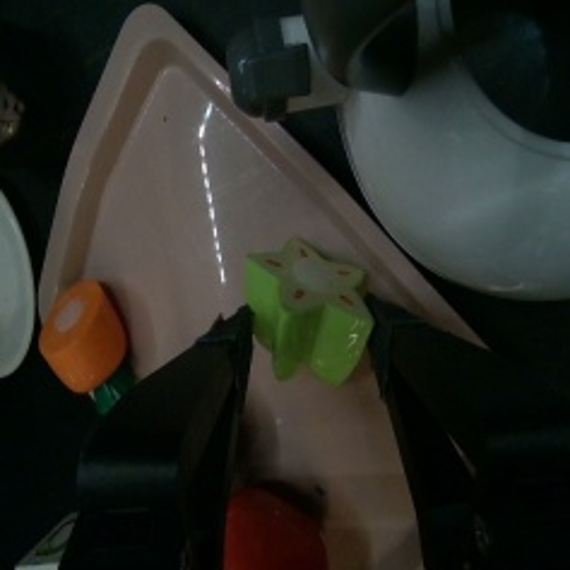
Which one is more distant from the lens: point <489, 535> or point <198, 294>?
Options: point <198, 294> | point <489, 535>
point <198, 294>
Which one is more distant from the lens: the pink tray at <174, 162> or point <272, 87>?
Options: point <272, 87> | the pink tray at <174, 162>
the pink tray at <174, 162>
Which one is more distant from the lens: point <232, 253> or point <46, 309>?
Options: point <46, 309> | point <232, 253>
point <46, 309>
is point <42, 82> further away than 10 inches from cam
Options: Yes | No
No
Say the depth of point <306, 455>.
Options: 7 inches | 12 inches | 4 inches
7 inches
